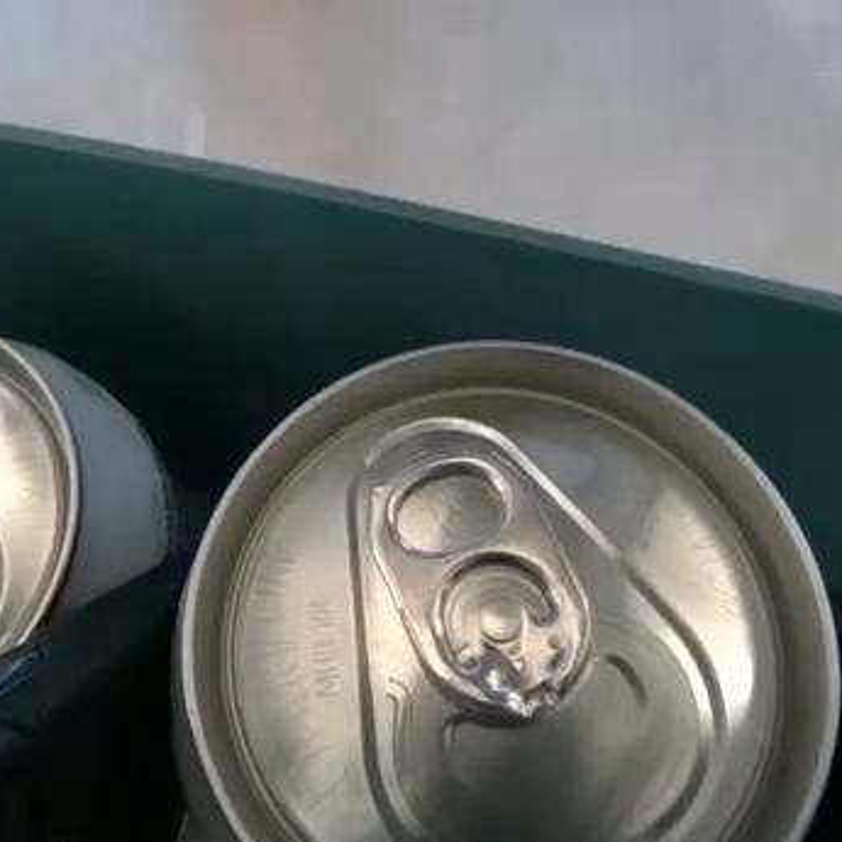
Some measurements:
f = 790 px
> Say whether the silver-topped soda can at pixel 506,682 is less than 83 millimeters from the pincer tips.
yes
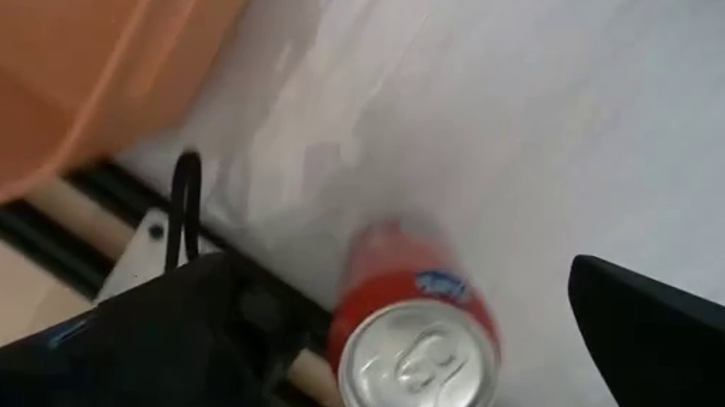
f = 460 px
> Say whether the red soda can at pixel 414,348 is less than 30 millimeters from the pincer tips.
no
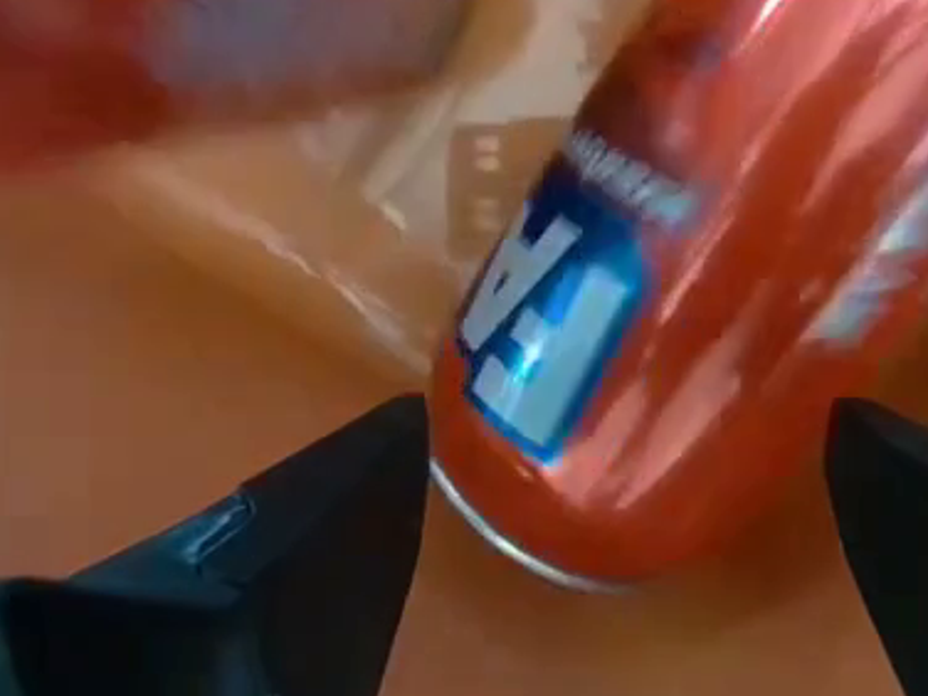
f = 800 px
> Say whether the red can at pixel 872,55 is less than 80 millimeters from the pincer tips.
yes
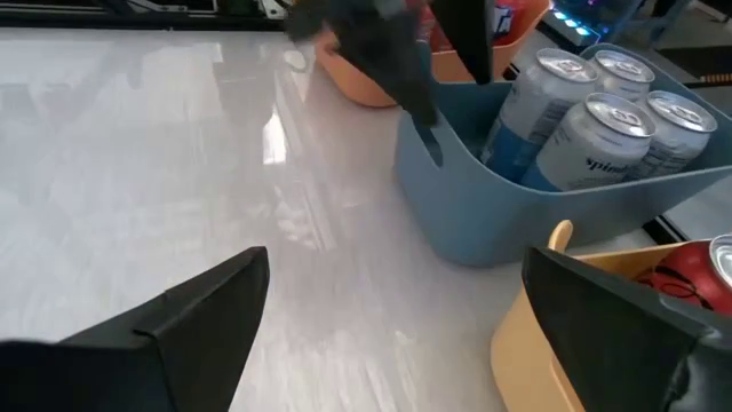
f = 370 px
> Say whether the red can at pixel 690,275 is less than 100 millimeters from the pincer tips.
no
